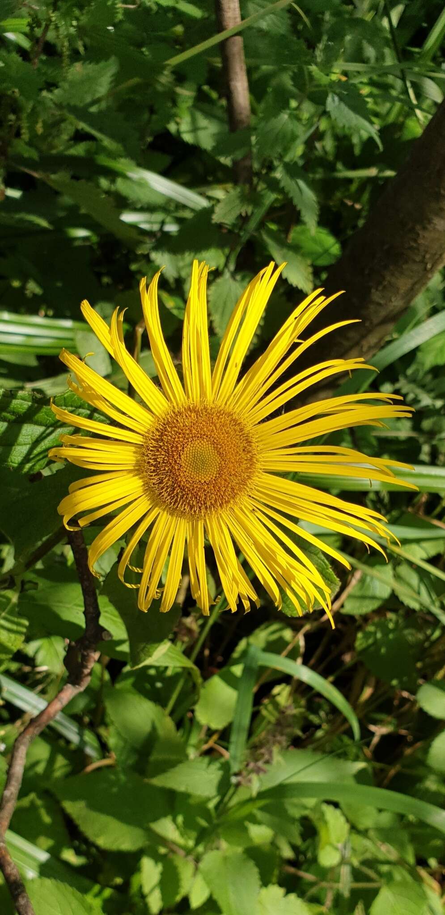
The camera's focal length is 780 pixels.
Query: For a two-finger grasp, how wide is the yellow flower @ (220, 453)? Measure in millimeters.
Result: Approximately 83 millimetres.
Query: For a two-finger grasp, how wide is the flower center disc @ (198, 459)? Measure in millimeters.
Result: Approximately 26 millimetres.
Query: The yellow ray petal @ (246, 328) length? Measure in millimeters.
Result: Approximately 33 millimetres.
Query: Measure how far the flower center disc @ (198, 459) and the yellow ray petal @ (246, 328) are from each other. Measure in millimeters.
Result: Approximately 35 millimetres.
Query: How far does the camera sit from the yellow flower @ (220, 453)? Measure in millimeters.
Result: Approximately 187 millimetres.
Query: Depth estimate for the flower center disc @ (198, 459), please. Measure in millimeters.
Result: Approximately 188 millimetres.
